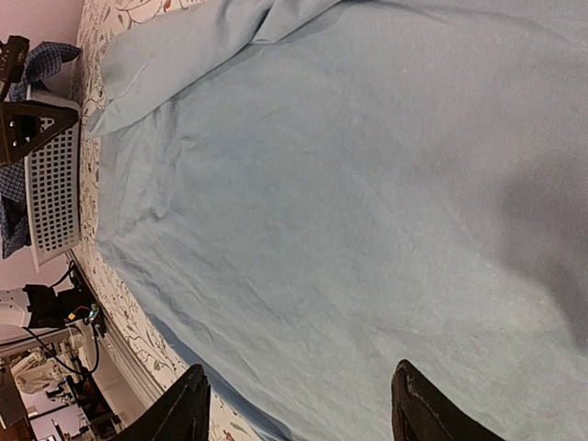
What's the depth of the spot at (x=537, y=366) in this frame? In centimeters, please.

10.5 cm.

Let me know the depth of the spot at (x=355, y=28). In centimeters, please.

About 13.9 cm from the camera.

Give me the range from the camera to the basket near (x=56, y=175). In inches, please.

About 16.7 in.

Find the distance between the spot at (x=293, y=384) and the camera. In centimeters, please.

Roughly 20.5 cm.

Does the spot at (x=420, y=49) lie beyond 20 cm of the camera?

no

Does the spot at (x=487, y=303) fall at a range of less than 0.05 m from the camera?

no

